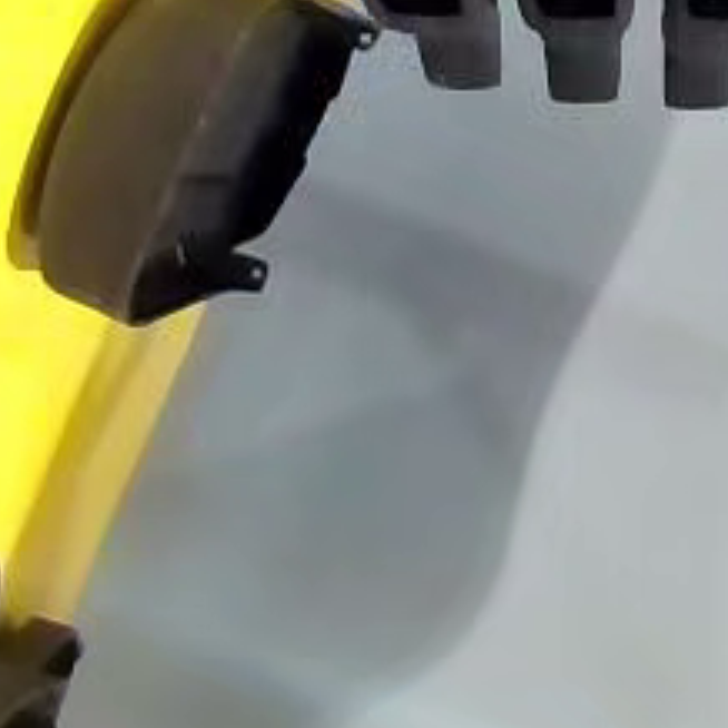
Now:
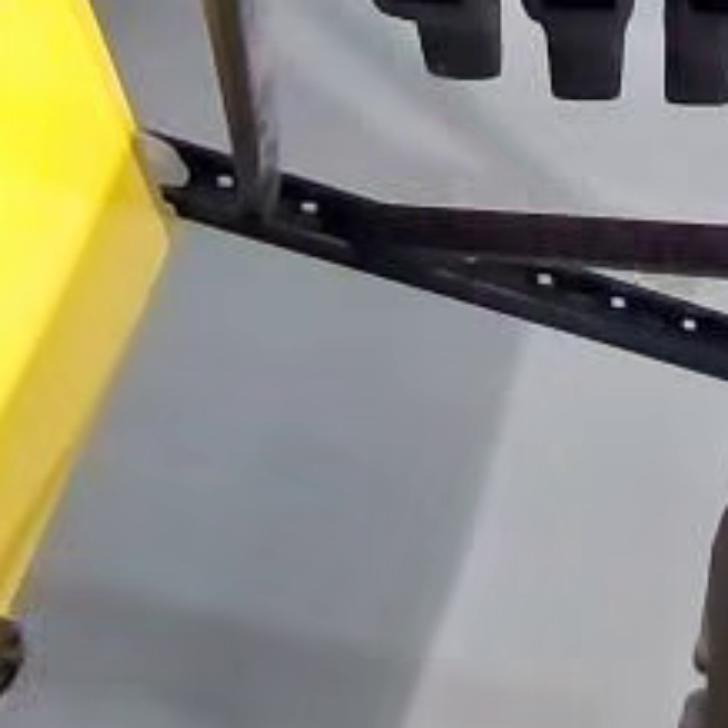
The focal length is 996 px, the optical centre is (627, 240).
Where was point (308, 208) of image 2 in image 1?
out of view
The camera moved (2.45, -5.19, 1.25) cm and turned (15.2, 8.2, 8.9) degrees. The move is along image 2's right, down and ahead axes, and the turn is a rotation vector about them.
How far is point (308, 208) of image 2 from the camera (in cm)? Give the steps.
Match in image 1: out of view, so can't triangulate
Estimated depth: about 72.2 cm
